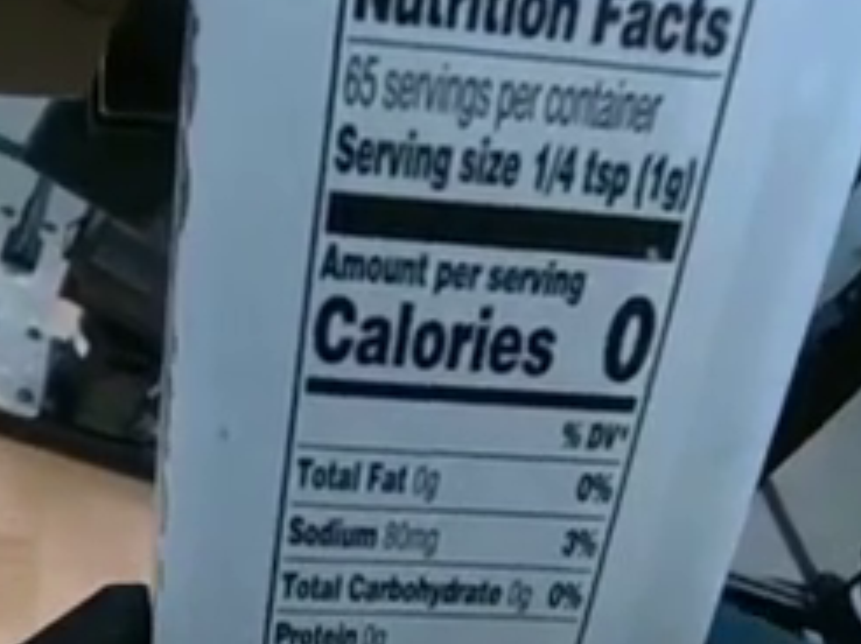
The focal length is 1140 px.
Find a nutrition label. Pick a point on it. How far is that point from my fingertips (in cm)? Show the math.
Where the fingertips would meet: at (377, 617), depth ≈ 11.0 cm
Nutrition label: at (509, 299), depth ≈ 7.4 cm
Ahead = object depth − fingertip depth = 7.4 − 11.0 = -3.6 cm
Right of the fingertips ≈ 0.5 cm
Down from the fingertips ≈ -2.7 cm
Total distance = √(ahead² + right² + down²) = √((-3.6)² + 0.5² + (-2.7)²) = 4.5 cm
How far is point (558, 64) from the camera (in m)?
0.068
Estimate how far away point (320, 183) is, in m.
0.070
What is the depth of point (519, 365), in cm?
7.6
